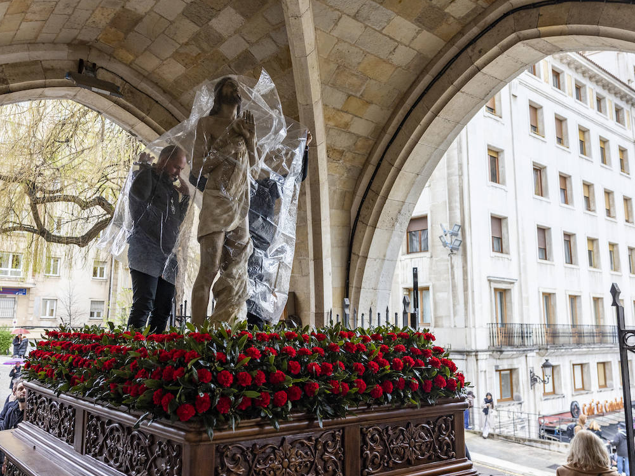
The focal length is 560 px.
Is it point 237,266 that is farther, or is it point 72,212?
point 72,212

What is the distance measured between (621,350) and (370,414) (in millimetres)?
1487

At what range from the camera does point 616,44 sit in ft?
14.2

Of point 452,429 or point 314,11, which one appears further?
point 314,11

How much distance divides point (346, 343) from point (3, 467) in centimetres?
279

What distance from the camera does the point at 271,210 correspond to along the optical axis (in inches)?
125

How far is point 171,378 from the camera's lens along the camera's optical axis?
191 centimetres

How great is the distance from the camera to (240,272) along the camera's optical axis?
2.79 m

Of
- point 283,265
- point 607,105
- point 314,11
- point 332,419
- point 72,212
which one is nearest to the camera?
point 332,419

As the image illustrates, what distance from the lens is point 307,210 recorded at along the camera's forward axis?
595 centimetres

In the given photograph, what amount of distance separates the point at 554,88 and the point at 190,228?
16203 millimetres

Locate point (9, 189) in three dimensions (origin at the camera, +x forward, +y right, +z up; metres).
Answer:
(8.33, -4.52, 0.72)

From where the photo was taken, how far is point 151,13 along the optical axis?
5257 mm

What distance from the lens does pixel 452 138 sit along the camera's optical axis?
252 inches

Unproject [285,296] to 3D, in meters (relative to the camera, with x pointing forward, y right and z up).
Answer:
(3.25, -0.19, -0.33)

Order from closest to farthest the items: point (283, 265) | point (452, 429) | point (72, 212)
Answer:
1. point (452, 429)
2. point (283, 265)
3. point (72, 212)

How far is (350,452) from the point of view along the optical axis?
7.05 feet

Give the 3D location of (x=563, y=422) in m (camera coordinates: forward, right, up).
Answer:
(14.22, 6.21, -4.66)

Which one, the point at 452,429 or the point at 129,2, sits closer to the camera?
the point at 452,429

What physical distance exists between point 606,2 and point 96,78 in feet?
15.4

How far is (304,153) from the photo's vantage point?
11.4 feet

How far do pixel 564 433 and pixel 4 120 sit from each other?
13.5m

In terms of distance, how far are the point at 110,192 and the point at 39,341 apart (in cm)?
573
